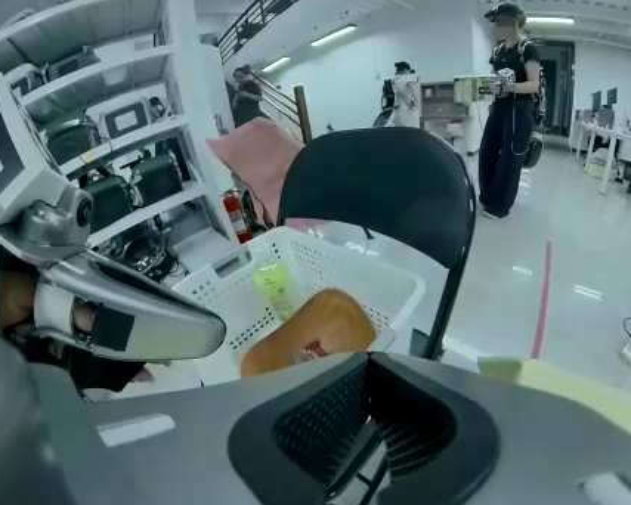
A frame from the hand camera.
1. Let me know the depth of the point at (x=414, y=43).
2.62 meters.
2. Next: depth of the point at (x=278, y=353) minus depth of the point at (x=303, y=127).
My estimate is -3.55 meters.
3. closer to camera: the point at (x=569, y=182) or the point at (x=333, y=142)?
The point at (x=333, y=142) is closer to the camera.
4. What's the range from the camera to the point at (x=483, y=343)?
Roughly 0.69 meters from the viewpoint.
